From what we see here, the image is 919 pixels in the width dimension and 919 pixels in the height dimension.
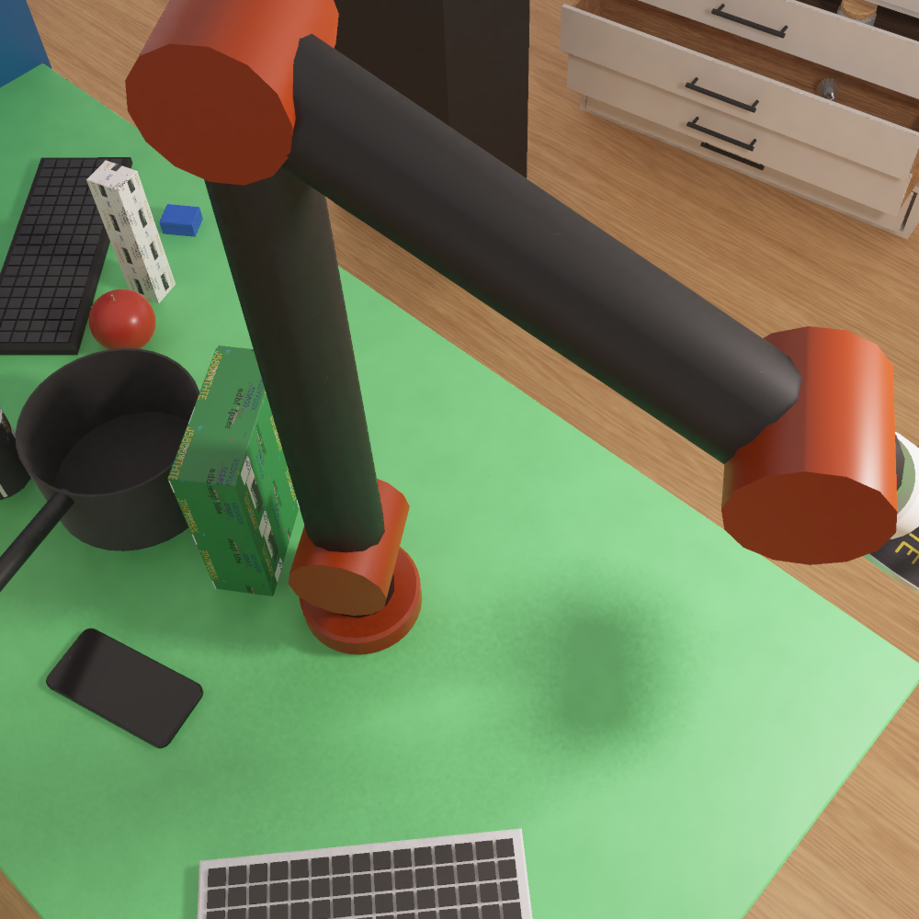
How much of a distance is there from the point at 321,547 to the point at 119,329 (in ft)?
1.58

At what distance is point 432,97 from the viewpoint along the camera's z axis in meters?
2.31

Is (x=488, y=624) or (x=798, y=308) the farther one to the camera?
(x=798, y=308)

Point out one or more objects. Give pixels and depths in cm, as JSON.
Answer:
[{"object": "pot", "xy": [105, 449], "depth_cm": 135.4}, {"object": "keyboard", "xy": [53, 261], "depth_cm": 151.8}]

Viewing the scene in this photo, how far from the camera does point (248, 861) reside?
1.07 meters

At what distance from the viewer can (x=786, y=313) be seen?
2621 mm

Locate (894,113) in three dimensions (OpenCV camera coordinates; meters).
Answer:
(0.968, -0.769, 2.561)

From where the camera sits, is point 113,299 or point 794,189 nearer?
point 113,299

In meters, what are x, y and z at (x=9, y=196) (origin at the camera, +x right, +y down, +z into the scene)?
(-0.632, -0.370, 1.618)

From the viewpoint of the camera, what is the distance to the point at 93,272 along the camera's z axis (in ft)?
4.95

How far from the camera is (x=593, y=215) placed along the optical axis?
282.5cm

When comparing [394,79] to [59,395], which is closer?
[59,395]

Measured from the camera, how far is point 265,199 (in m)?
0.72

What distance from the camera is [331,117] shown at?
64.3 centimetres

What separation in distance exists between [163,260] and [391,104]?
881 mm

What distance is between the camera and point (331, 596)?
1.12 meters

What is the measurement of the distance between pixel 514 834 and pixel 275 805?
23.2 cm

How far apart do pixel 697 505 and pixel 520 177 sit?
174.7 centimetres
